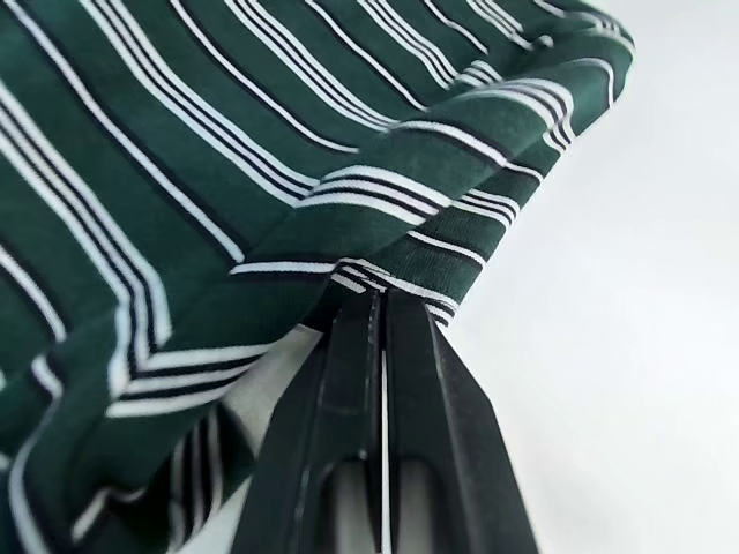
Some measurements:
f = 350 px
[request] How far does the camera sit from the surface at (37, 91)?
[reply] Around 0.108 m.
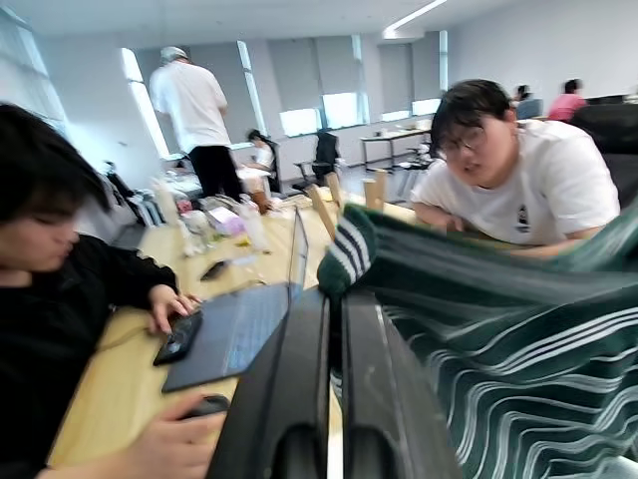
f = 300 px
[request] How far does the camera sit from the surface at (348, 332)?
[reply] Around 0.071 m.
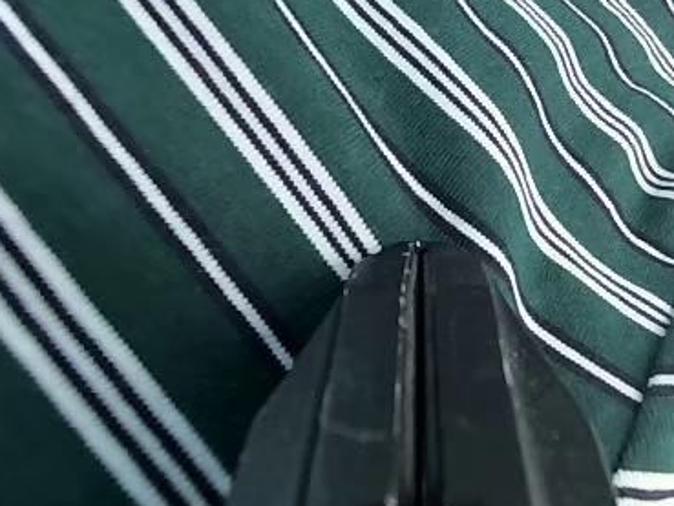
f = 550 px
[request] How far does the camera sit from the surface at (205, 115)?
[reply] Around 0.091 m.
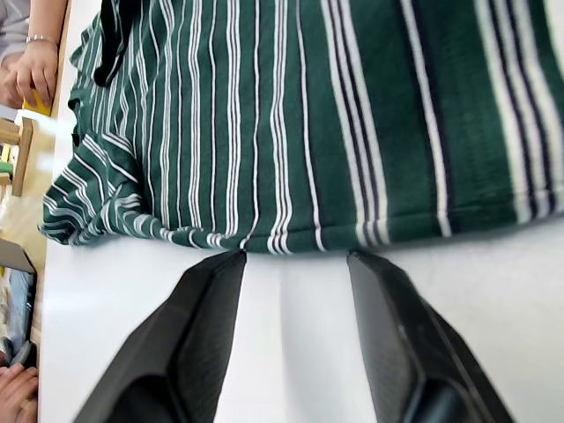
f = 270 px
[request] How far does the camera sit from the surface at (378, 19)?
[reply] Around 0.079 m.
